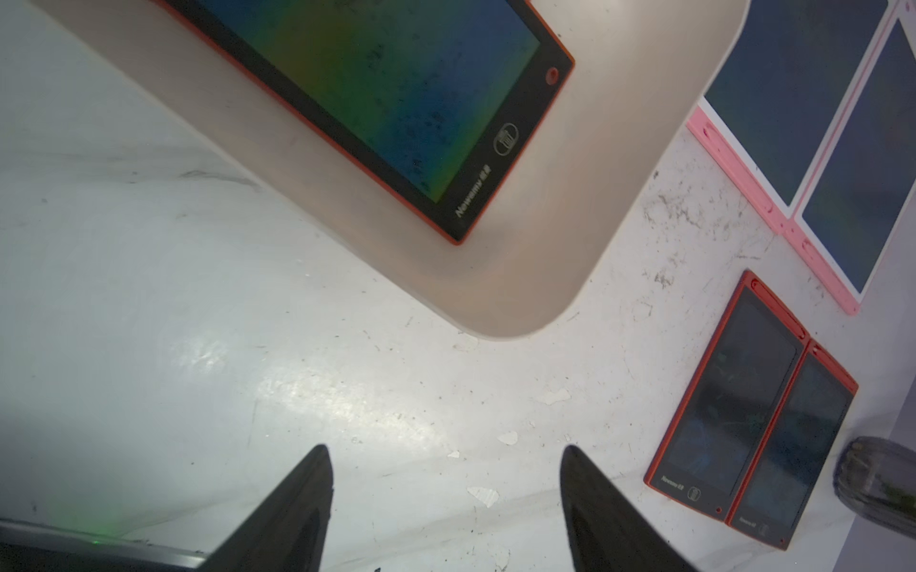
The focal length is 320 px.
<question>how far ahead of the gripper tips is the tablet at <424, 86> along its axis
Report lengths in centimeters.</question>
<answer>16 centimeters</answer>
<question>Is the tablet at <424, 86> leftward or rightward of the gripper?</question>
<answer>left</answer>
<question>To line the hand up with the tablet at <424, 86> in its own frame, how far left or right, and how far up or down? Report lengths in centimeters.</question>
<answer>left by 2 centimeters, up by 10 centimeters</answer>
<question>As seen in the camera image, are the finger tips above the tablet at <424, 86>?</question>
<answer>no</answer>
